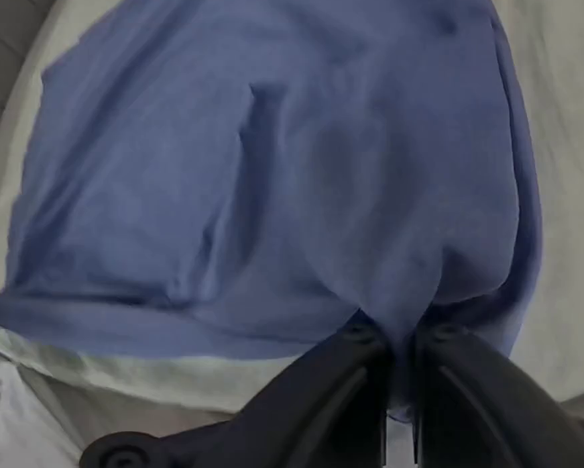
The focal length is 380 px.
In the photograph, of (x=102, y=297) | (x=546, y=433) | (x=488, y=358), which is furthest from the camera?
(x=102, y=297)

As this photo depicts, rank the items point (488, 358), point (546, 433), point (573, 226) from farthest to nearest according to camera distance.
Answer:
point (573, 226) → point (488, 358) → point (546, 433)

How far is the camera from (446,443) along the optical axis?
0.253ft

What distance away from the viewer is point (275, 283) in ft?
0.678

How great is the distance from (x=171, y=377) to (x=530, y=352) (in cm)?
21.6

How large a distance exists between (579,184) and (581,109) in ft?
0.130

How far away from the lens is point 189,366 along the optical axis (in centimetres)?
24.5

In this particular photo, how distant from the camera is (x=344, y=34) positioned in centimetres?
20.5

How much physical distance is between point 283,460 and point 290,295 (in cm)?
14.2

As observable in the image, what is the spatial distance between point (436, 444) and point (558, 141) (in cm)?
14.6

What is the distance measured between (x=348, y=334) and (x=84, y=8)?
76.2cm

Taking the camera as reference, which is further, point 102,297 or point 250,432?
point 102,297

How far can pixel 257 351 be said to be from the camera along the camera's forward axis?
8.34 inches

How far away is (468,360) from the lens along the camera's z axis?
2.94 inches

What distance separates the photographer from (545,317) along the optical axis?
14.1 cm

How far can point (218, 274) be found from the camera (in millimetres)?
229

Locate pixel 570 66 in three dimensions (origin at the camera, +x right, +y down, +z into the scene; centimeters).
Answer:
(14.0, -8.2, 14.3)

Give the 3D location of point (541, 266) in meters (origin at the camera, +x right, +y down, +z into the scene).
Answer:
(0.107, 0.019, 0.143)

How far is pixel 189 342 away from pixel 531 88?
246mm

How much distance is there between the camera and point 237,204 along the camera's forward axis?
226mm

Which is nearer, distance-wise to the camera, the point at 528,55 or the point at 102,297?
the point at 528,55

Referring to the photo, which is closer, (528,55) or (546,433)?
(546,433)

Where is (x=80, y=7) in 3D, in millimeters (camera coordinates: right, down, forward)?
(-449, -400, 601)
